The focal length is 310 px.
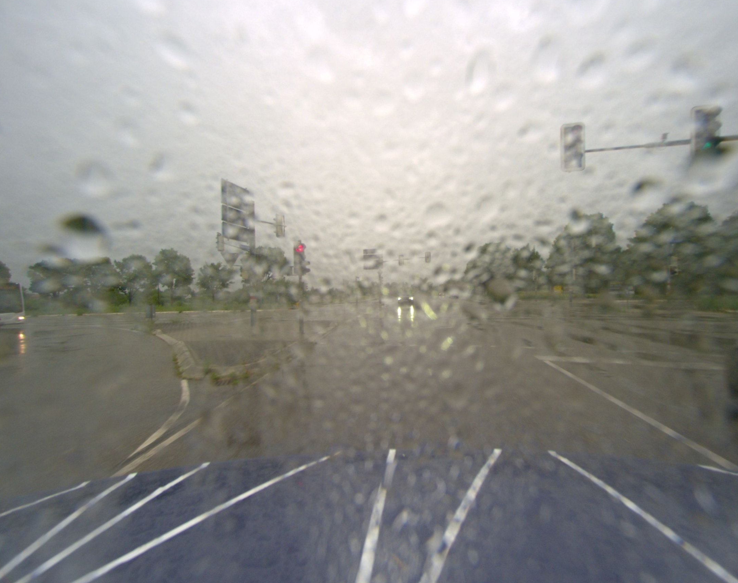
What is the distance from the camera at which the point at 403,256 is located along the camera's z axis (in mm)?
38787

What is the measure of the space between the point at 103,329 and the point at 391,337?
58.1 feet

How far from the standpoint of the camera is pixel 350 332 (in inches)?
491

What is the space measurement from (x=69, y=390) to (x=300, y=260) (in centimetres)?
664

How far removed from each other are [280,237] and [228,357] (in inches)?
459

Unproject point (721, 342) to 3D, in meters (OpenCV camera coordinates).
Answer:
(10.50, 1.51, 8.41)

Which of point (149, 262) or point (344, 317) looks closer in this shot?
point (344, 317)

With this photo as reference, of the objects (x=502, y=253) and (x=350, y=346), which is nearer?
(x=350, y=346)

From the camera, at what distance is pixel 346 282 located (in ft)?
135

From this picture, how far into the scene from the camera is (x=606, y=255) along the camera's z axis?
4144cm

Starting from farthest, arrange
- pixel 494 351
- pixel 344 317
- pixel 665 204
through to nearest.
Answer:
pixel 665 204, pixel 344 317, pixel 494 351

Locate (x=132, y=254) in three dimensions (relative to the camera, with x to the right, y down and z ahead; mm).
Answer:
(-40359, -6267, 57246)

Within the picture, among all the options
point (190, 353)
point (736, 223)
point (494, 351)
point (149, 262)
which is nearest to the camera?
point (494, 351)

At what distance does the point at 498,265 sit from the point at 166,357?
5879cm

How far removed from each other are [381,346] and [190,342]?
23.4 feet

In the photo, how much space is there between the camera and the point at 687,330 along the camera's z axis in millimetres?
10639

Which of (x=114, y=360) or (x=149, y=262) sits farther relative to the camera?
(x=149, y=262)

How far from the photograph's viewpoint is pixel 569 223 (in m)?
45.1

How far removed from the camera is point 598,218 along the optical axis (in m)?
41.2

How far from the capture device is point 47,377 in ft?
24.4

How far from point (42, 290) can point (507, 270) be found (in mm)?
86687

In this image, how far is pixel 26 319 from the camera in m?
21.8

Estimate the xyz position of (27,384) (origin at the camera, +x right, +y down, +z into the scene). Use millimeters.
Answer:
(-6960, 1920, 6964)
